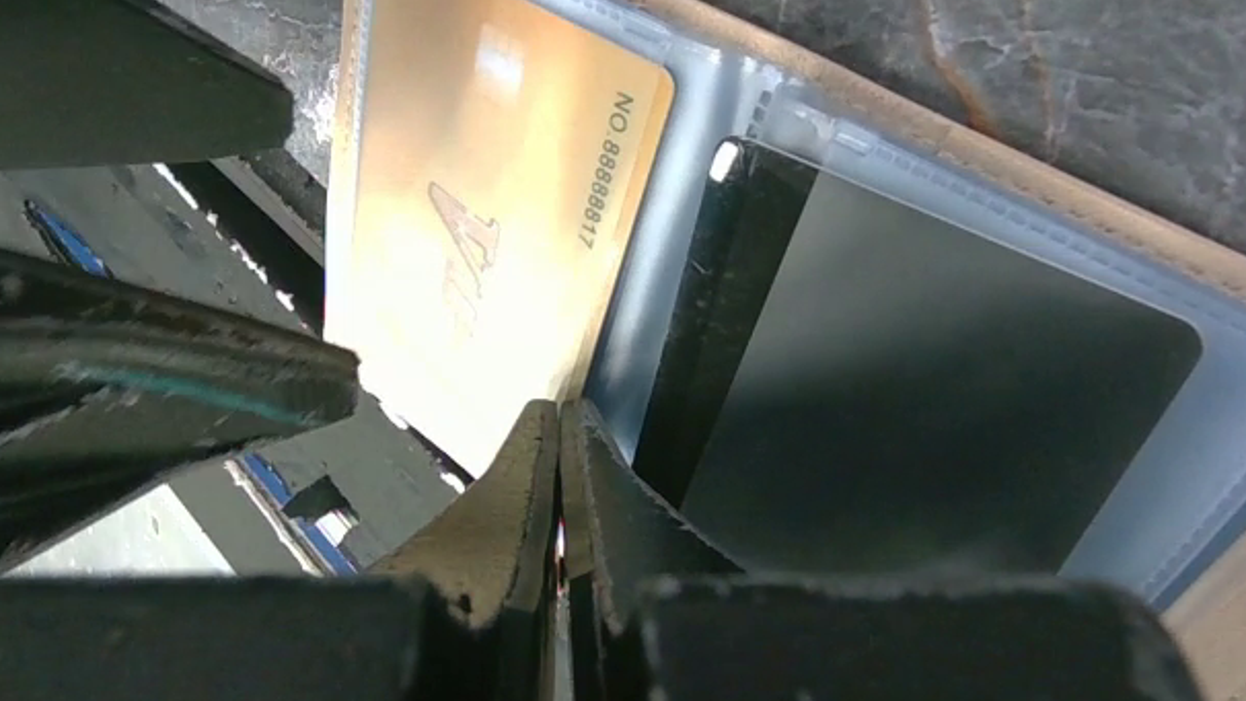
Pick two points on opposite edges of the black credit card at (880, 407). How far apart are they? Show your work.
Physical span ≈ 5.8 cm
Edge pixels: (672, 321), (1104, 500)
Span in pixels = sqrt((1104 - 672)^2 + (500 - 321)^2) = 468 px
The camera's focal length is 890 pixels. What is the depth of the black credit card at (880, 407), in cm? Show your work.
Distance = focal length * physical span / span in pixels = 890 * 5.8 / 468 = 11.0 cm
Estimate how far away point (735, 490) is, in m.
0.132
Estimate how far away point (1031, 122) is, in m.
0.095
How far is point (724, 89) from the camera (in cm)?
11.5
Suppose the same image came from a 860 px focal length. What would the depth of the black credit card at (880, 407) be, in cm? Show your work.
Distance = focal length * physical span / span in pixels = 860 * 5.8 / 468 = 10.7 cm
